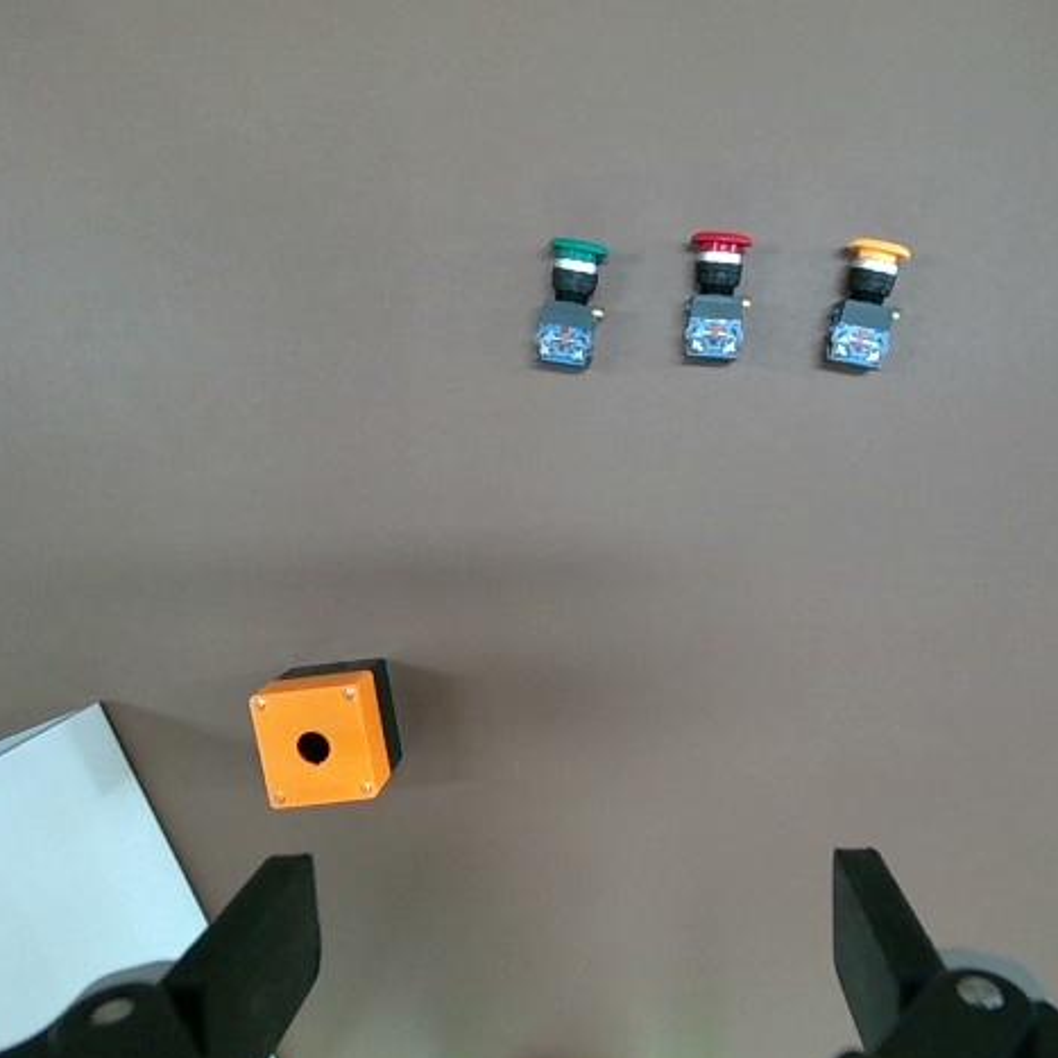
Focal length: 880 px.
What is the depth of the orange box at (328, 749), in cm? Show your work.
Physical span ≈ 9.0 cm
Opposite edges: (315, 667), (337, 801)
Apparent span = √((337 - 315)² + (801 - 667)²) = 136 px
Distance = focal length · physical span / apparent span = 880 · 9.0 / 136 = 58.2 cm
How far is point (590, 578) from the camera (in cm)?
60.8
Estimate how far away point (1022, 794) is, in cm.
62.9
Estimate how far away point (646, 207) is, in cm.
56.6
